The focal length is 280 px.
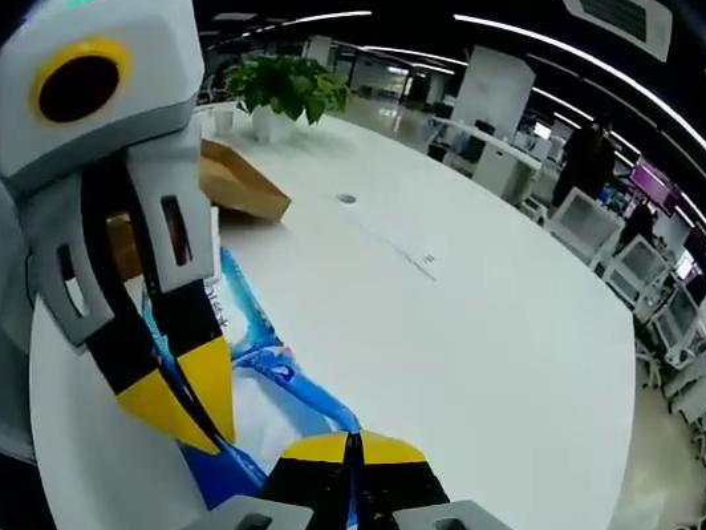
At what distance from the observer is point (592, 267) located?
1428mm

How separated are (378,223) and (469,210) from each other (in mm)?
306

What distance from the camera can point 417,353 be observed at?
0.951ft

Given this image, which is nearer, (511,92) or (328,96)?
(328,96)

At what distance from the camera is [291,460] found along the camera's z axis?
70mm

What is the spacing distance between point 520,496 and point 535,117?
6389 millimetres

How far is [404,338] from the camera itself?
11.97 inches

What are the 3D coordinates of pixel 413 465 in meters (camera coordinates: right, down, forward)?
(0.019, 0.060, 0.068)

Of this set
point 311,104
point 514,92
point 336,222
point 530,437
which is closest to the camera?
point 530,437

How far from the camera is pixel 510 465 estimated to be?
7.66 inches

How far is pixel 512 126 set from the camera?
4312 millimetres

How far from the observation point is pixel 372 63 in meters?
5.230

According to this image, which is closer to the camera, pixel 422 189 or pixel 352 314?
pixel 352 314

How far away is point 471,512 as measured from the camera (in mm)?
42

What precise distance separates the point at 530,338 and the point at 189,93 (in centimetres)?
45.0

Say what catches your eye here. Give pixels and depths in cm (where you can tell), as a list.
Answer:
- potted green plant [285, 85]: 65.2 cm
- brown cardboard shoe box [232, 178]
- crinkled blue film [270, 397]

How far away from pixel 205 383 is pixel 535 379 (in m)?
0.371

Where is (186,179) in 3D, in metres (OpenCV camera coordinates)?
(-0.060, -0.033, 0.087)
